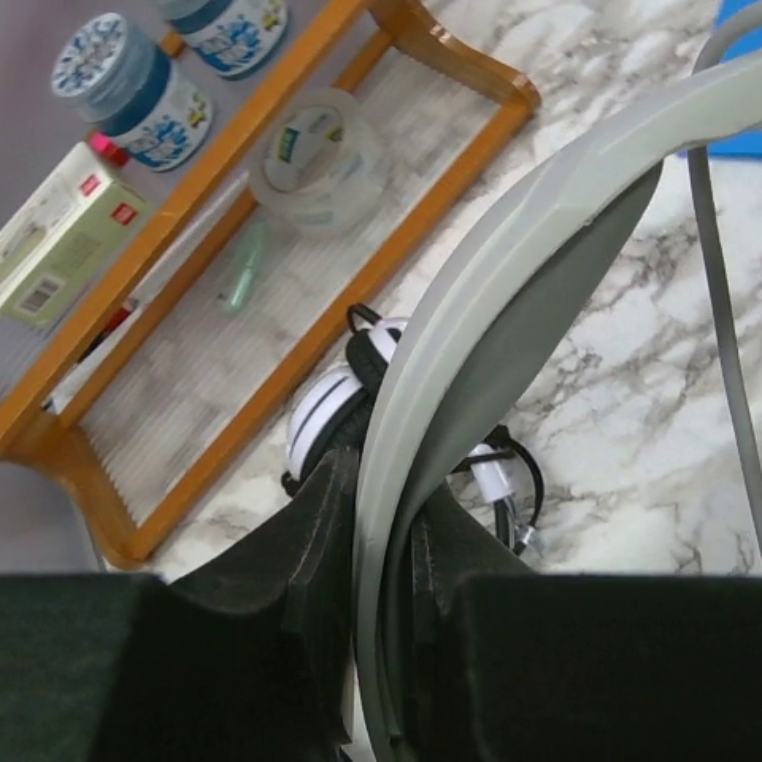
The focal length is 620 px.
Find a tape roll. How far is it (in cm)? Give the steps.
Location: (321, 165)
Opposite edges: (286, 220), (360, 114)
Span in the image = sqrt((360 - 286)^2 + (220 - 114)^2) = 129 px
Physical span: about 10.0 cm
Distance = focal length * physical span / span in the image = 620 * 10.0 / 129 = 48.1 cm
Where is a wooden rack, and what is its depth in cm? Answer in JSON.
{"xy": [11, 429], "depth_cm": 40.4}
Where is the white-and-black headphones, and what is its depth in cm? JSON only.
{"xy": [332, 416], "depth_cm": 36.5}
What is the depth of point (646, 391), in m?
0.389
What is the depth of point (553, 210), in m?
0.091
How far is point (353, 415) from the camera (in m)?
0.363
